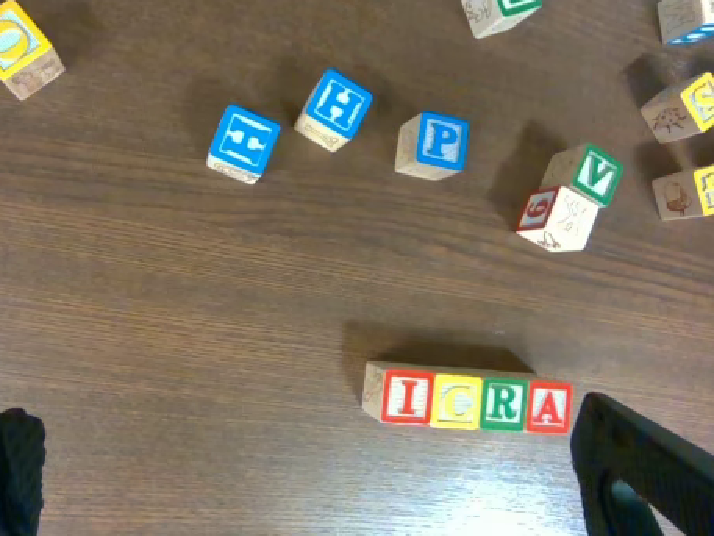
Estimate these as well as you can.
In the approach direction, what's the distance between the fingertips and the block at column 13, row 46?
approximately 0.195 m
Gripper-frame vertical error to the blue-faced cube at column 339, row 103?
up 0.024 m
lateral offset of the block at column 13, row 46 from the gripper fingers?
left 0.136 m
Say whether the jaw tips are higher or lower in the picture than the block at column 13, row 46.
lower
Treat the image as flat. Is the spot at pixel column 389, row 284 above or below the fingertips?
above
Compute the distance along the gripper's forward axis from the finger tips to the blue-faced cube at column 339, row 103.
approximately 0.217 m
